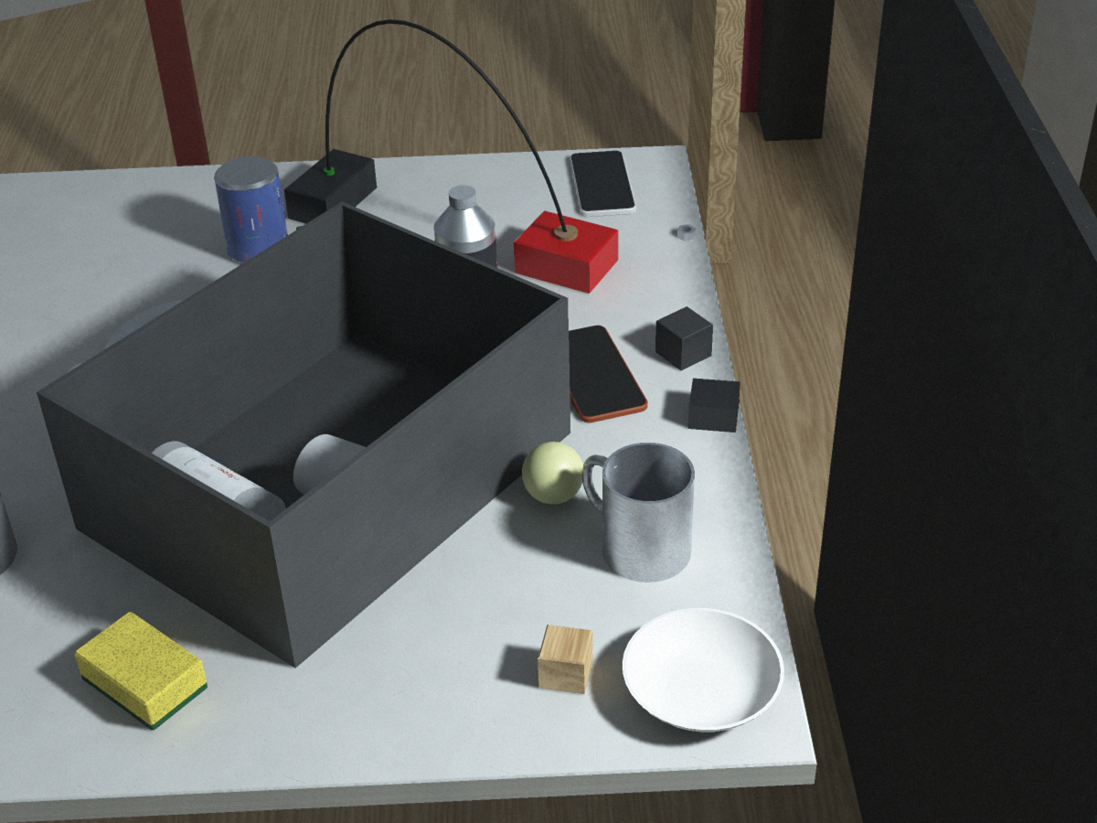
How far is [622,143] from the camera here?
3911mm

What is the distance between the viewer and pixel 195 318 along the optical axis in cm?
157.6

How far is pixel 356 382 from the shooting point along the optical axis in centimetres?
172.5

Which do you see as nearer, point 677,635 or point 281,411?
point 677,635

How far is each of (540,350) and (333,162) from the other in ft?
1.921

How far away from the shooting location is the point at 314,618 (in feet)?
4.621

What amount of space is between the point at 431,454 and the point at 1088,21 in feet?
6.609

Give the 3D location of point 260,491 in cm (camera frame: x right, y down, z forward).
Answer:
(-26.8, 7.4, 149.5)

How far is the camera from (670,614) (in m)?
1.412

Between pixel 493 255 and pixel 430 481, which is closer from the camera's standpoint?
pixel 430 481

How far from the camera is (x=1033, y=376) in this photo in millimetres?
1481

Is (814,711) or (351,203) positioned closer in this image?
(351,203)

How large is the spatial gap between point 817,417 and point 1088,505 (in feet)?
5.687

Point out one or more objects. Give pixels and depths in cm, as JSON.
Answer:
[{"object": "ball", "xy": [552, 473], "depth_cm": 153.2}]

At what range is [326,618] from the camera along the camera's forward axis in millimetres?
1424

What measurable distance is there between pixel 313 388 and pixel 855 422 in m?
0.892

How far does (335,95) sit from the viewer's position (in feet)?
13.566

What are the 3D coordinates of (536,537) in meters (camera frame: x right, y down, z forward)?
(-0.012, 0.120, 1.537)
